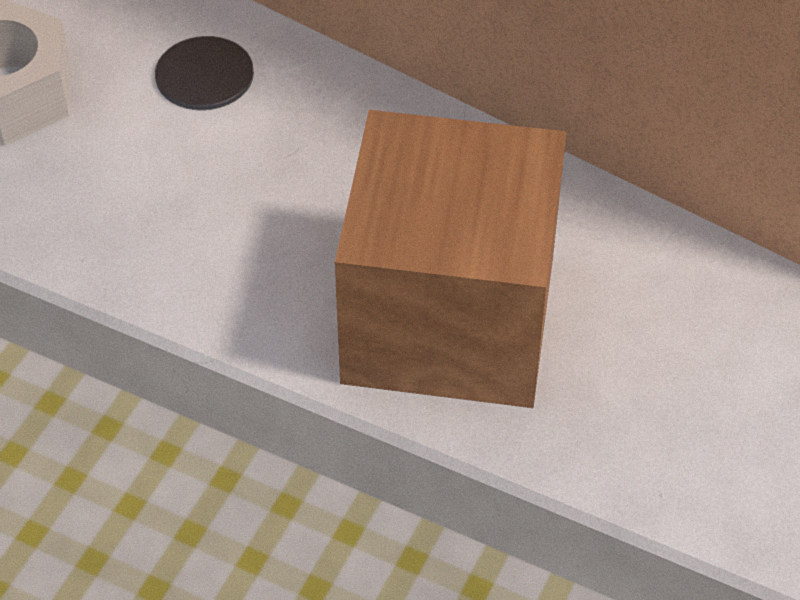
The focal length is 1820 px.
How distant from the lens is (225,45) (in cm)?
48.5

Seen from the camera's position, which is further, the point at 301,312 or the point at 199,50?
the point at 199,50

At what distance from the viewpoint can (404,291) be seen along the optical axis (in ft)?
1.28

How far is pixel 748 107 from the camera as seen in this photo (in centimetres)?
41.6

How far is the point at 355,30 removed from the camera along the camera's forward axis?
0.48 metres

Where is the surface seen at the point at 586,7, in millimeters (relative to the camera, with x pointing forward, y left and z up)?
(424, -43, 68)

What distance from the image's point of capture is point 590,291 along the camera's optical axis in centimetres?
43.7

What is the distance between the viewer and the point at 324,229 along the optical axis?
44.9cm

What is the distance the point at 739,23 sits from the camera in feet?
1.31

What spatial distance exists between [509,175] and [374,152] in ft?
0.10

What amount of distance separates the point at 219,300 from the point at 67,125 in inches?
2.81

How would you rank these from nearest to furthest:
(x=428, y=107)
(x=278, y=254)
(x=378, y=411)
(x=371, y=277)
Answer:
(x=371, y=277)
(x=378, y=411)
(x=278, y=254)
(x=428, y=107)

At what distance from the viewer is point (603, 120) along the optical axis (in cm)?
44.8

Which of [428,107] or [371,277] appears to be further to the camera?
[428,107]

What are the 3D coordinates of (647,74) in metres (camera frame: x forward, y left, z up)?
(0.428, -0.058, 0.053)

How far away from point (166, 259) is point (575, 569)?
123 mm

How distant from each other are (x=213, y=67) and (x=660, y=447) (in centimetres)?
16.0

